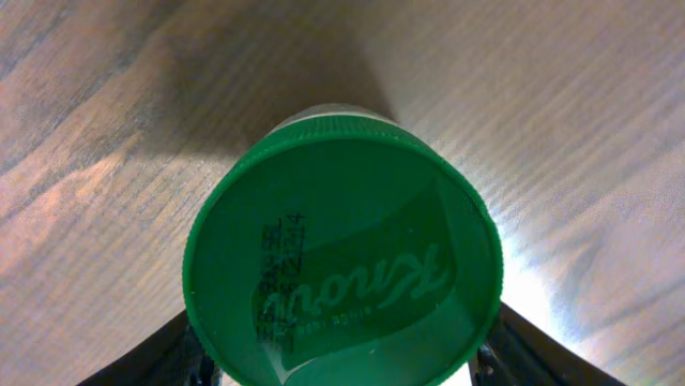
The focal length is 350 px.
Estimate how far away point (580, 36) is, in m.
0.138
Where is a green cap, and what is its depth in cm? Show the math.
Location: (344, 257)
Edge pixels: (186, 249), (500, 246)
Span in pixels = sqrt((500 - 186)**2 + (249 - 246)**2) = 314 px
Actual span ~ 6.1 cm
Distance = focal length * actual span / span in pixels = 350 * 6.1 / 314 = 6.8 cm
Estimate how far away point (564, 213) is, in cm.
15.9
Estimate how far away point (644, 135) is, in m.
0.150
